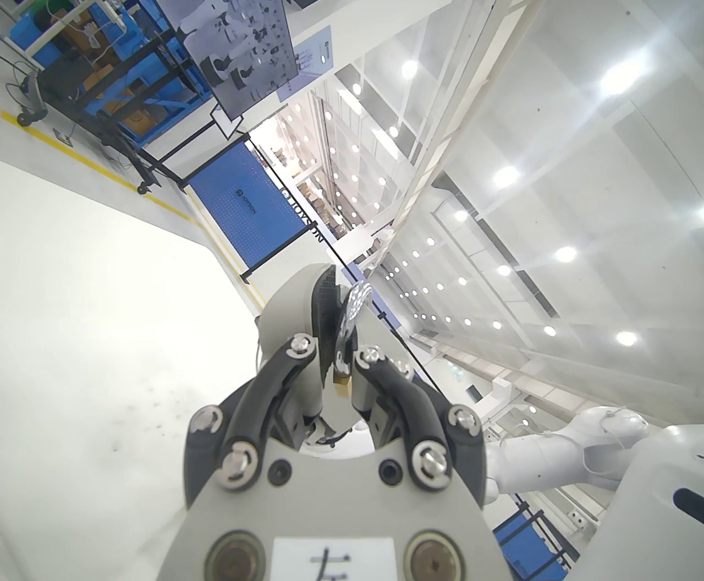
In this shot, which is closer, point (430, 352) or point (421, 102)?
point (421, 102)

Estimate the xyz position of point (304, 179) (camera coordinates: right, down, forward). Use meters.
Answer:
(-0.874, -2.655, 6.187)

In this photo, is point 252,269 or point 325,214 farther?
point 325,214

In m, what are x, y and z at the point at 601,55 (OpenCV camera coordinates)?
(2.499, -2.261, 2.159)

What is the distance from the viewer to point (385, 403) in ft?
0.267

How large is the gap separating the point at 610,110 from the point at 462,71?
1714 mm

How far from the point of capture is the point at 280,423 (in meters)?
0.080

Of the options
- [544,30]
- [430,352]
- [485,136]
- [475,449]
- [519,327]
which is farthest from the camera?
[430,352]

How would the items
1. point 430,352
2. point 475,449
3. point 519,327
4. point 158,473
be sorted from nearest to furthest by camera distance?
point 475,449, point 158,473, point 519,327, point 430,352

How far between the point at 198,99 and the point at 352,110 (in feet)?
10.946

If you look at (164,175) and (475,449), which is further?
(164,175)

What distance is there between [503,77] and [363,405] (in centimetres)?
438.5

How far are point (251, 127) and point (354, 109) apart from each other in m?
2.425

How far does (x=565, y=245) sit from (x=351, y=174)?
457.3 cm

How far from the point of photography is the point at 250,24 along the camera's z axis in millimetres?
1909

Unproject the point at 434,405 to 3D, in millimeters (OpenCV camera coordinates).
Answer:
(28, 35, 79)

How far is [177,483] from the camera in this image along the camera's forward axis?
23.9 cm

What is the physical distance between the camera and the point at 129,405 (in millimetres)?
244

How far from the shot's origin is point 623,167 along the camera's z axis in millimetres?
2550

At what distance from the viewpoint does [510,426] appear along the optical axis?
5313 millimetres

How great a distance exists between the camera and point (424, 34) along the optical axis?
3255 millimetres

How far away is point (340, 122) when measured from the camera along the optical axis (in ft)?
18.006

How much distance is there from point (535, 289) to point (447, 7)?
426.5 cm
